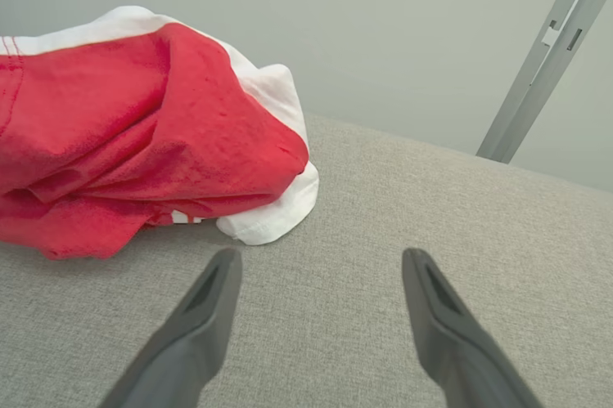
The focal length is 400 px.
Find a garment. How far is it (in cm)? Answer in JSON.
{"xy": [113, 132], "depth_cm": 20.4}
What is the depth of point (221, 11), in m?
0.680
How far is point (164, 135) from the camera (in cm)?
19.8
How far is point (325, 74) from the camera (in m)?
0.731
